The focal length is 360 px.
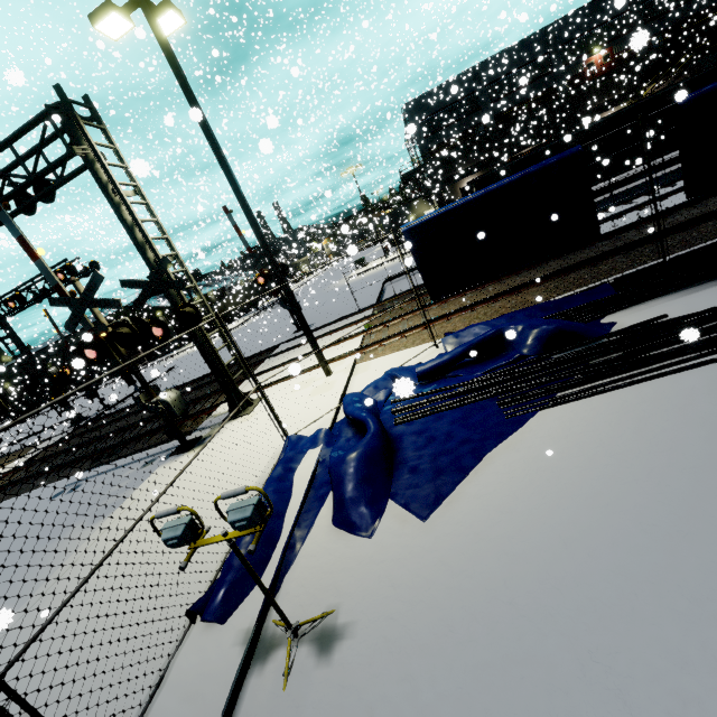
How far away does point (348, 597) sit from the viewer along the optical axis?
3869 mm

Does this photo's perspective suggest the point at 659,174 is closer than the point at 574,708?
No

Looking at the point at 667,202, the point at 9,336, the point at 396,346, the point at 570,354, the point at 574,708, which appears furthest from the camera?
the point at 9,336

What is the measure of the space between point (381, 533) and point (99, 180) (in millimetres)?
10509

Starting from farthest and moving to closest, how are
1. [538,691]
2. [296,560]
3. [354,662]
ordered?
[296,560] > [354,662] > [538,691]

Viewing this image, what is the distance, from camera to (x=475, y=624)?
10.2ft

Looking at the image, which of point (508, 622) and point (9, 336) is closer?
point (508, 622)

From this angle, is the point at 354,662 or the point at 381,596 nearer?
the point at 354,662

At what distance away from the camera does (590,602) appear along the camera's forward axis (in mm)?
2906

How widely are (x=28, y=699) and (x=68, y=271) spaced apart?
21314mm

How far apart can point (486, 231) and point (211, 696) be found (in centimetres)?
883

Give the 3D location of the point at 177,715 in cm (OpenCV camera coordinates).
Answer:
(-168, 332, 334)

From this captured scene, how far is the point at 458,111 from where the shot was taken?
1667 inches

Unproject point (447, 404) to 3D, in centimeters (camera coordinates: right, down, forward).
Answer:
(159, 83, 640)

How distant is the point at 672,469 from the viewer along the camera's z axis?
3635 millimetres

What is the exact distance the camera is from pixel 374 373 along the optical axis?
9.70 metres

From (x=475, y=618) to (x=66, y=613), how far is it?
20.4 feet

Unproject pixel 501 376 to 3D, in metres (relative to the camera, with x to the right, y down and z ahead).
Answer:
(2.51, 0.33, 6.30)

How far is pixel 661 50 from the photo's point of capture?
37875 mm

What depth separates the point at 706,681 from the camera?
2.27 meters

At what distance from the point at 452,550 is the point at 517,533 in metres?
0.70

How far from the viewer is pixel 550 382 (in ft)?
19.2

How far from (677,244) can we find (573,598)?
954cm
